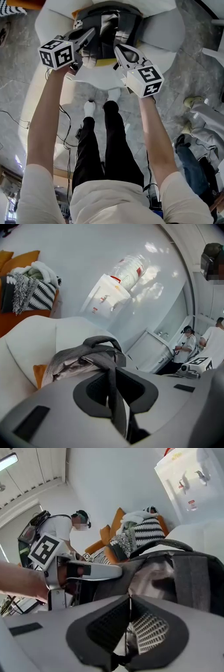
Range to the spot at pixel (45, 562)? 0.173 m
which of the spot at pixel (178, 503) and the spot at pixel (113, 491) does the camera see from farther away the spot at pixel (113, 491)
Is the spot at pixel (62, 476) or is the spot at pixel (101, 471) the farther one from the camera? the spot at pixel (62, 476)
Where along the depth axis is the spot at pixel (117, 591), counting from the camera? 0.187 m
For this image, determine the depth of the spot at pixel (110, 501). 1.387 m
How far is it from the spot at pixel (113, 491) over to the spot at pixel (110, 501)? 0.196 m
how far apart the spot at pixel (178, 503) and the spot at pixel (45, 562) 0.591 m
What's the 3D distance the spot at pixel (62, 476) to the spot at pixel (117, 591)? 3.390 m
